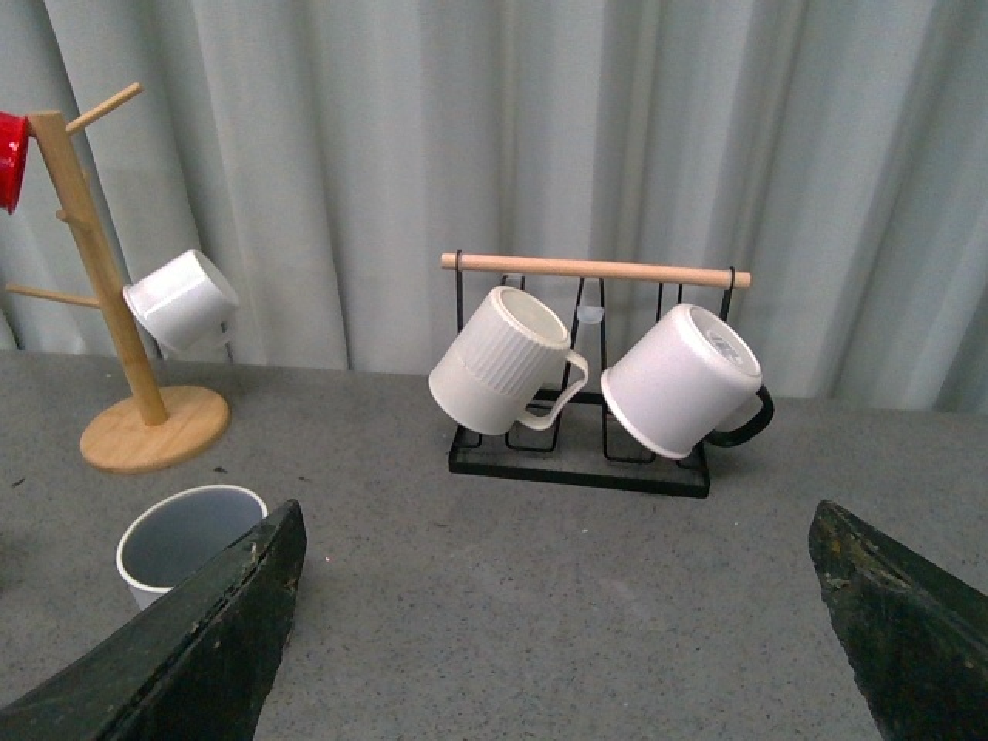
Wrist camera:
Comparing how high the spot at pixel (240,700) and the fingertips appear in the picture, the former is lower.
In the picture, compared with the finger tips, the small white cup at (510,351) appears higher.
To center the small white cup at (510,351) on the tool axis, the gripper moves 0.1 in to the right and 5.6 in down.
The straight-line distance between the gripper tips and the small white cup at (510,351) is 14.2 in.
